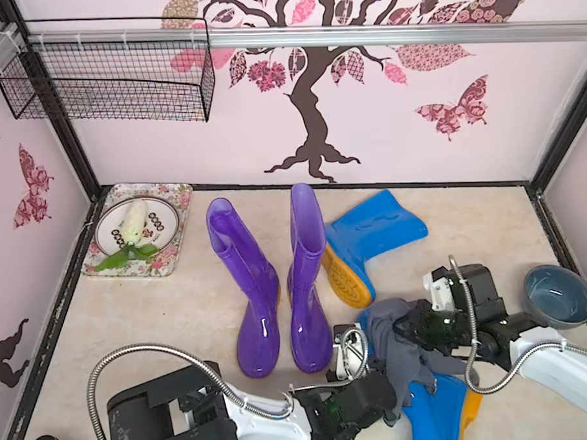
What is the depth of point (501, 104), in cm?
112.4
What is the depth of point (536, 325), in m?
0.63
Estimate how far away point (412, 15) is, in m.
0.94
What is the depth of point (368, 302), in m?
0.95
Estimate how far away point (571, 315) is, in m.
0.97
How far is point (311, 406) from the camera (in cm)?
65.4
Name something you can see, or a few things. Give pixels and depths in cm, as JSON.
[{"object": "white patterned plate", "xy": [163, 220], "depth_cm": 114.9}, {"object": "floral square tray", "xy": [141, 229], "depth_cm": 110.0}, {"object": "black wire basket", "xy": [97, 83], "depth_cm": 123.4}, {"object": "grey-blue bowl", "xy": [557, 299], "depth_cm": 100.4}]
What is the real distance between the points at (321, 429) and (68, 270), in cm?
78.4
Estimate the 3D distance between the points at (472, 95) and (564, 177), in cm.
33.6
